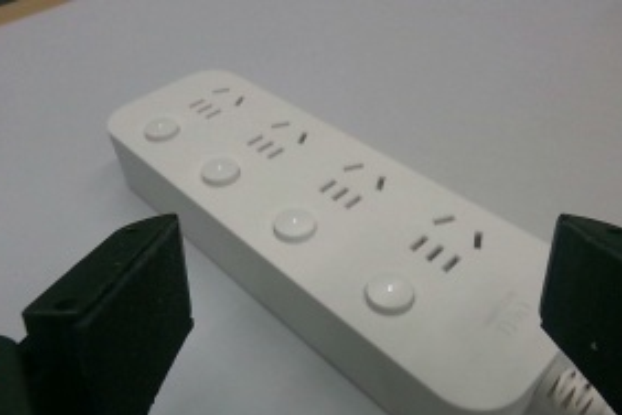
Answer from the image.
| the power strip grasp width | 7.5 centimeters |
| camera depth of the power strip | 16.2 centimeters |
